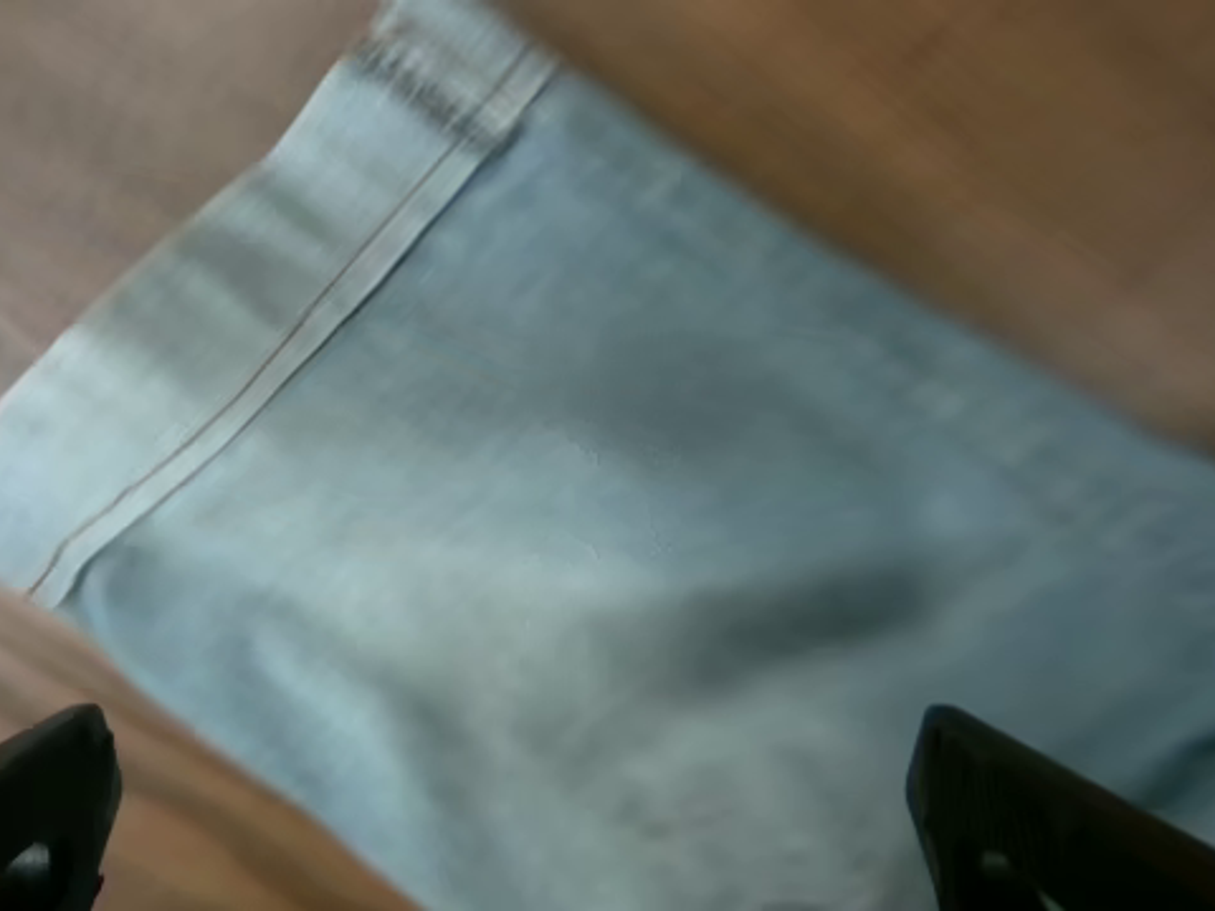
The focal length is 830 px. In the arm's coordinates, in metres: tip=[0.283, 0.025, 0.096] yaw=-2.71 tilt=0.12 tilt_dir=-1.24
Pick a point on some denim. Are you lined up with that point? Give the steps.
Denim: at (510, 482)
Where the gripper would land: (511, 445)
Offset right in the image ≈ 0.000 m
Offset up in the image ≈ -0.009 m
Image right, in the arm's axes = (cos(yaw), sin(yaw)) = (cos(-2.71), sin(-2.71)) = (-0.908, -0.418)
Image up, in the arm's axes = (-sin(yaw), cos(yaw)) = (0.418, -0.908)
Move = offset right * image right + offset up * image up = 0.000 * (-0.908, -0.418) + (-0.009) * (0.418, -0.908) = (-0.004, 0.008) m
New position = tip + move = (0.283, 0.025) + (-0.004, 0.008) = (0.279, 0.033) m
Distance to move = sqrt((-0.004)^2 + 0.008^2) = 0.009 m
Lined up (within 0.02 m)? 0.009 < 0.02, so yes
